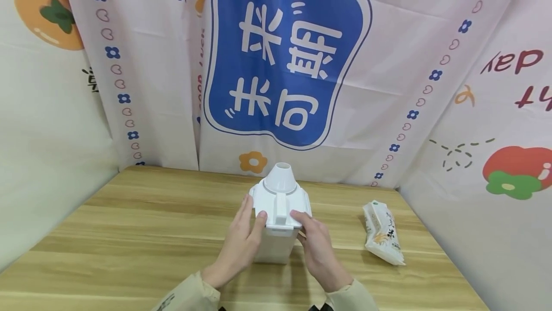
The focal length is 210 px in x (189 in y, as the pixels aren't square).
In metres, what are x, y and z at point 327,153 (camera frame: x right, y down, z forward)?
(0.161, -0.010, 0.736)

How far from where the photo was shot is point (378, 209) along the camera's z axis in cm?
59.5

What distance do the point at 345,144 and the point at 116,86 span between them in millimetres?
721

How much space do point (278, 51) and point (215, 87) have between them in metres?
0.201

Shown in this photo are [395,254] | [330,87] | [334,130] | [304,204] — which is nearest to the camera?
[304,204]

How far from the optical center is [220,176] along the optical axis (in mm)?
742

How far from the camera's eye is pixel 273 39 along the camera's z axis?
489 millimetres

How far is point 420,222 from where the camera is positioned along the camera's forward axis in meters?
0.673

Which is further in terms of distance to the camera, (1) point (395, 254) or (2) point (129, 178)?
(2) point (129, 178)

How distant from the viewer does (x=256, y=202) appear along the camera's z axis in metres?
0.433

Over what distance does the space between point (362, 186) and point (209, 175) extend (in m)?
0.585

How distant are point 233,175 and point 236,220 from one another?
0.396 metres

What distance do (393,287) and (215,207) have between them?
1.618 feet

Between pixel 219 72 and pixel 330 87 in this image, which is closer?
pixel 219 72

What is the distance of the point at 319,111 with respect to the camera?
2.093 feet

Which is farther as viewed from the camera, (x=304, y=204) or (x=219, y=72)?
(x=219, y=72)

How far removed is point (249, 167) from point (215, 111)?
24.6 cm

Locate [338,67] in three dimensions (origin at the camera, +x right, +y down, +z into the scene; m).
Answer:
(0.155, -0.272, 0.577)

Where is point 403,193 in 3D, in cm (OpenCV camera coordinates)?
(46.3, 15.9, 79.5)

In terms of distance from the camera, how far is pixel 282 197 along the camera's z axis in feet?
1.389

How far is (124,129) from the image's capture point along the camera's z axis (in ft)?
2.164

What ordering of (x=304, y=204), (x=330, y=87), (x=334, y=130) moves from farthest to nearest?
(x=334, y=130)
(x=330, y=87)
(x=304, y=204)

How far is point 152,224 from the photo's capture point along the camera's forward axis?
52.0 cm
